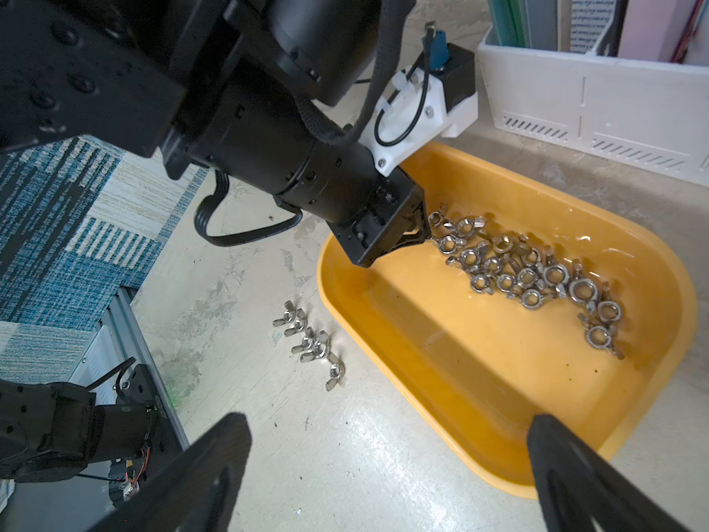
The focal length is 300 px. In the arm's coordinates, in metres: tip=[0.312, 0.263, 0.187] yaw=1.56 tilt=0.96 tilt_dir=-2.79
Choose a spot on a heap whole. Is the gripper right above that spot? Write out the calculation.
Heap whole: at (519, 271)
Spot straight below the gripper: (486, 417)
Offset right in the picture ≈ 0.041 m
Offset up in the picture ≈ 0.104 m
Picture right, in the arm's axes = (cos(yaw), sin(yaw)) = (cos(1.56), sin(1.56)) = (0.011, 1.000)
Picture up, in the arm's axes = (-sin(yaw), cos(yaw)) = (-1.000, 0.011)
Move = offset right × picture right + offset up × picture up = 0.041 × (0.011, 1.000) + 0.104 × (-1.000, 0.011) = (-0.104, 0.042) m
Goal = tip + move = (0.312, 0.263) + (-0.104, 0.042) = (0.208, 0.305) m
Distance to move = √((-0.104)² + 0.042²) = 0.112 m
Lined up (within 0.02 m)? 0.112 ≥ 0.02, so no
